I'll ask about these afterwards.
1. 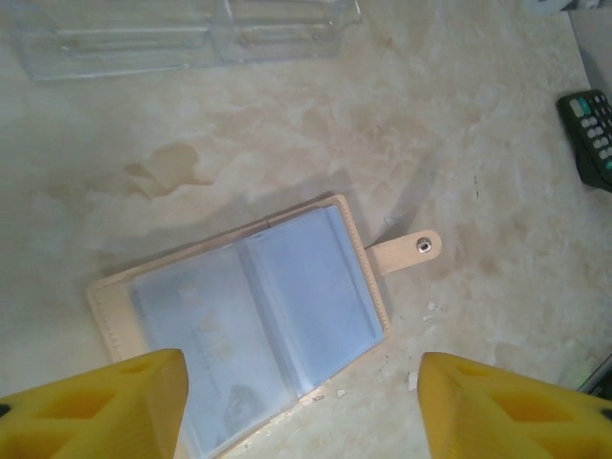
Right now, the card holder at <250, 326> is 12.0 cm from the gripper tips.
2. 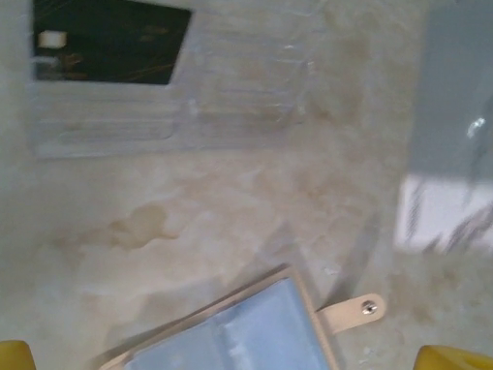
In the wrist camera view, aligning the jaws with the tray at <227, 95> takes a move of 0.3 cm right and 3.0 cm up.
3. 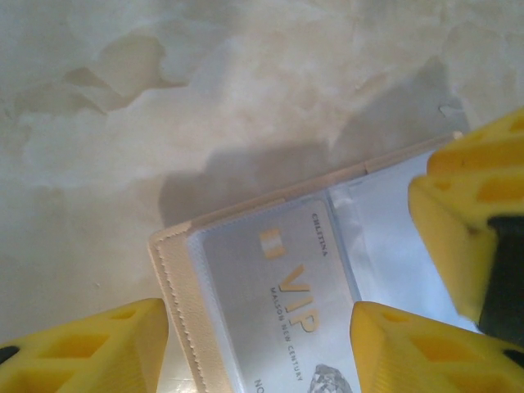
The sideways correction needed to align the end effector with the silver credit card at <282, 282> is 0.9 cm right.
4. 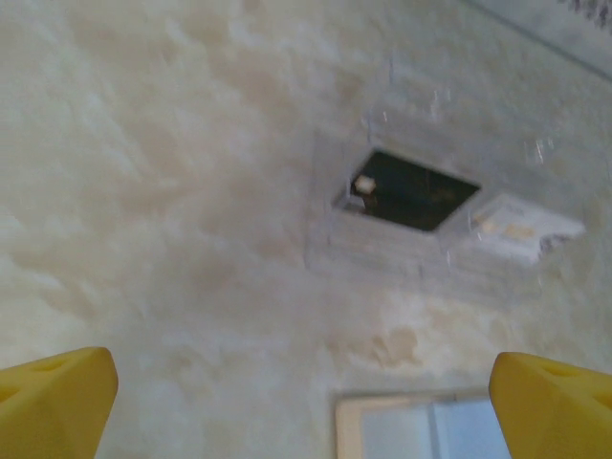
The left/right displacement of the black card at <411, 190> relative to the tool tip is 7.0 cm right.
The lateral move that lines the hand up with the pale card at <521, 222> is 15.7 cm right.
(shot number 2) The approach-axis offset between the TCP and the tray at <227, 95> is 25.8 cm.
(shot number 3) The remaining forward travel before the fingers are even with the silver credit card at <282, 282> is 3.2 cm.
